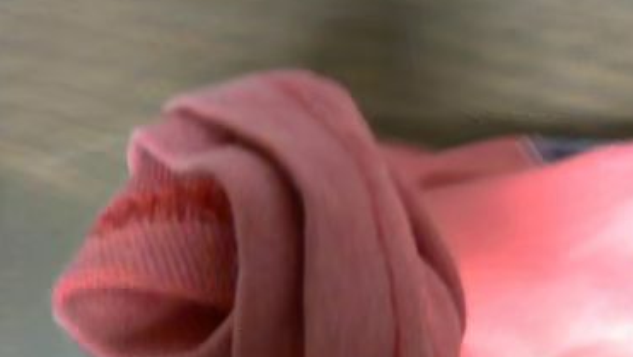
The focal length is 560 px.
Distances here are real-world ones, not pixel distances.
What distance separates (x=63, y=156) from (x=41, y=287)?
0.152 ft

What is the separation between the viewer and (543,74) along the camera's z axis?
20.9 cm

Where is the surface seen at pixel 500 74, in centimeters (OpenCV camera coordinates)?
(7.0, -3.9, 20.9)

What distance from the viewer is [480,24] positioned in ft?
0.692

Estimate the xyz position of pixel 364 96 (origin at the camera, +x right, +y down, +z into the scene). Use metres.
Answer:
(0.018, -0.030, 0.206)

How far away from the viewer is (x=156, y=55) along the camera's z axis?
20.8 centimetres

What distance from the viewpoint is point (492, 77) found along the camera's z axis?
20.8 centimetres

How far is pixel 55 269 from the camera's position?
19.6cm

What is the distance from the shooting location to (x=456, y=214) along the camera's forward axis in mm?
188

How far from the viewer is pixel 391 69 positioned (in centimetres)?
20.8

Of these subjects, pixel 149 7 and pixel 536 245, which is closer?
pixel 536 245

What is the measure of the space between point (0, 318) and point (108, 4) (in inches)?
4.60

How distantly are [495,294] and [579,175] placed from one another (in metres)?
0.053

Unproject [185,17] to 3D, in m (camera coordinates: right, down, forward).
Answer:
(-0.047, -0.058, 0.210)

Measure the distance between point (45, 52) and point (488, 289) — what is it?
0.177 meters

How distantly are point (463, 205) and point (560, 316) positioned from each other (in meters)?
0.052

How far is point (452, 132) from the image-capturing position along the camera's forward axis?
205mm

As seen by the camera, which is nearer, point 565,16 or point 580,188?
point 580,188

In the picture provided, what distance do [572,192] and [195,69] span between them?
143 mm

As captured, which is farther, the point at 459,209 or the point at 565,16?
the point at 565,16

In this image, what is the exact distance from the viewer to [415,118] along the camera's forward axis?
20.6 centimetres
